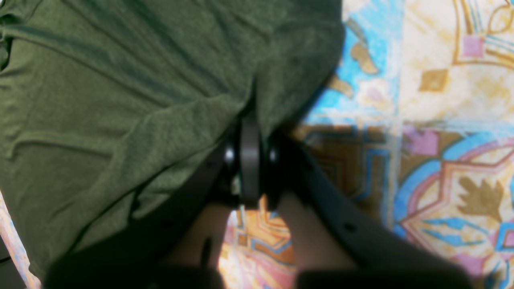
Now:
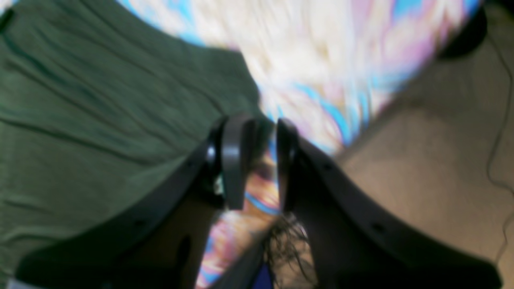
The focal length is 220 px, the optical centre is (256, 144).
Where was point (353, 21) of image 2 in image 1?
out of view
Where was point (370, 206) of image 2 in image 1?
on the gripper
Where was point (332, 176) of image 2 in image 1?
on the gripper
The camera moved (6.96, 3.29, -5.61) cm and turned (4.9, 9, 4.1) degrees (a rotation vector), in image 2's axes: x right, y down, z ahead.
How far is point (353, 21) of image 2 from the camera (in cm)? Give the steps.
Match in image 1: out of view, so can't triangulate
Depth by eye ≈ 12.0 cm
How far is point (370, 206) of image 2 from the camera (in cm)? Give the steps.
Match in image 1: it moves with the camera, so can't triangulate
Depth by eye ≈ 6.2 cm
